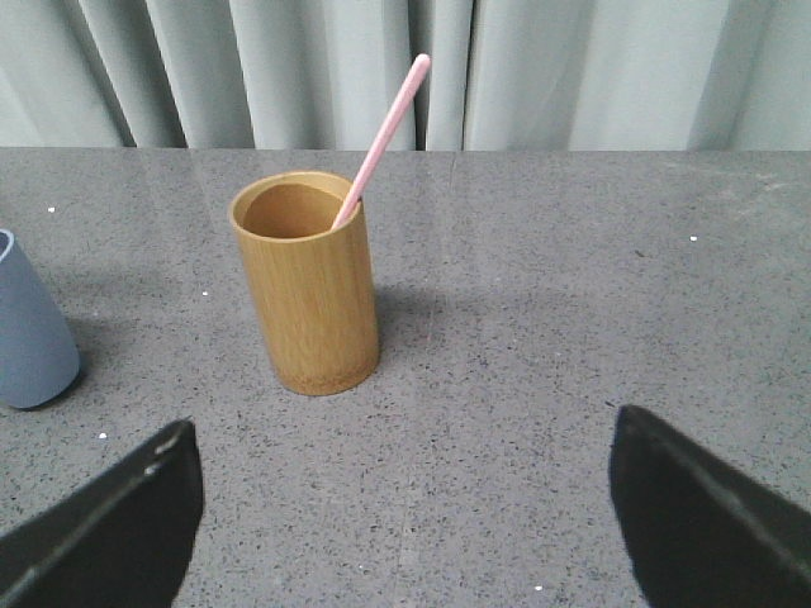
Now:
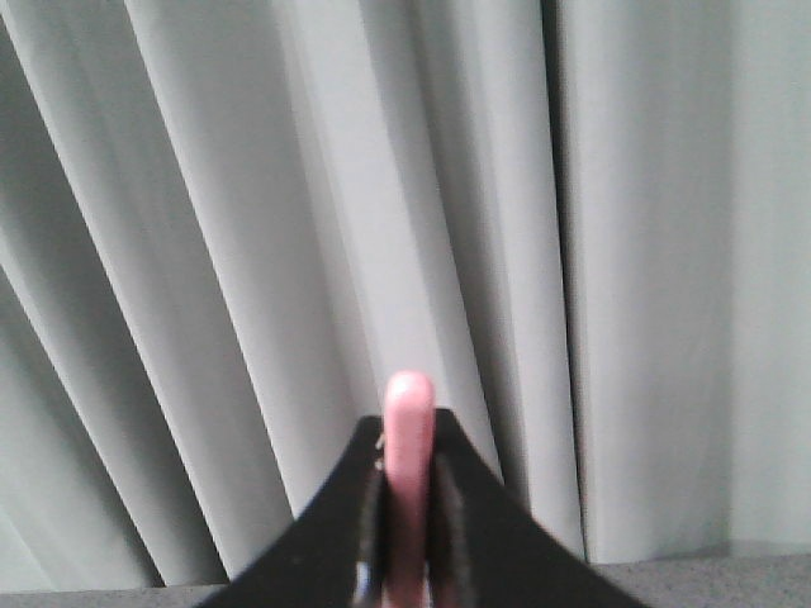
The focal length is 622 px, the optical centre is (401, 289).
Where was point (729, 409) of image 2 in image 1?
[584, 42]
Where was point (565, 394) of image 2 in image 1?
[469, 4]
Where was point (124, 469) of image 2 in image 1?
[107, 33]
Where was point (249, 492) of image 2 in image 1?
[210, 74]
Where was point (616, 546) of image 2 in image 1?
[484, 140]
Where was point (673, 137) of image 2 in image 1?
out of view
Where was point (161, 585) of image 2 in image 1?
[133, 145]
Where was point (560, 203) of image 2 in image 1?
out of view
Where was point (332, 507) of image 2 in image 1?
on the gripper
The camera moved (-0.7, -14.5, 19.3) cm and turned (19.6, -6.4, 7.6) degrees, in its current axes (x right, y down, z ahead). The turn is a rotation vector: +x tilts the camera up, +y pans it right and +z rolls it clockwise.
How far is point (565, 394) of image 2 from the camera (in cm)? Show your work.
Match in image 1: (469, 4)
Lens distortion: small
With the camera's turn undone = (469, 4) rotated by (-19.6, 6.4, -7.6) degrees = (509, 222)
Parallax in y = 222 − 394 = -172 px
Pixels from centre = 222 − 289 = -67 px
Depth = (focal length × move down − pixels from centre × move ahead) / parallax = (622 × (-14.5) − (-67) × 19.3) / (-172) = (-9019 − (-1293.1)) / (-172) = -7725.9 / (-172) = 44.9 cm
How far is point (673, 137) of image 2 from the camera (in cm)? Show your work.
Match in image 1: out of view, so can't triangulate
Depth ≈ 38.9 cm
